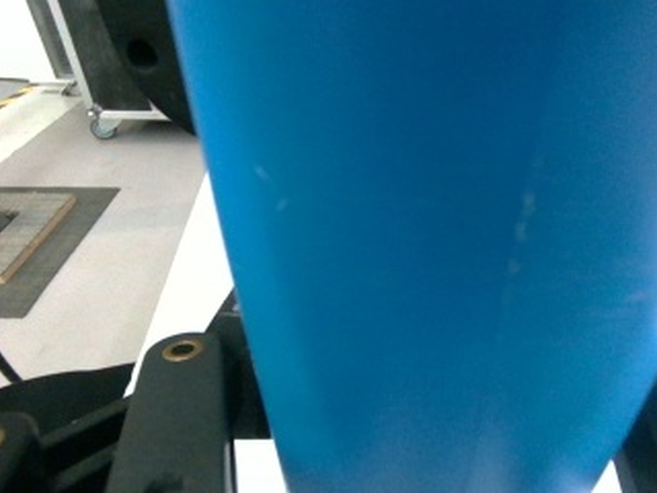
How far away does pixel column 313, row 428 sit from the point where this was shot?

62 millimeters.

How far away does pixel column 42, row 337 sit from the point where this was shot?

1119 millimeters.

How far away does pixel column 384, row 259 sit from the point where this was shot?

43 millimeters.

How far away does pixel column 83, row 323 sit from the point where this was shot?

1153 millimeters.

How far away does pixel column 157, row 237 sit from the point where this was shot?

1424 millimeters.

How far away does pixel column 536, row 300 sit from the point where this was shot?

44 millimeters.

